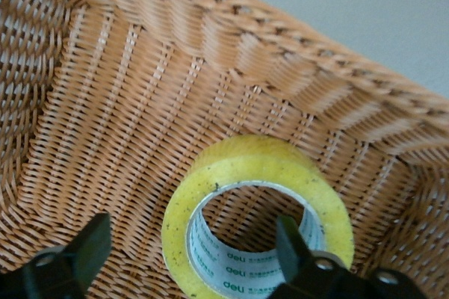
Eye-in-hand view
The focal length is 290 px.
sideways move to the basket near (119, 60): left 0.058 m
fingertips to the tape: 0.041 m
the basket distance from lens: 0.210 m
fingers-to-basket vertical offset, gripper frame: up 0.103 m
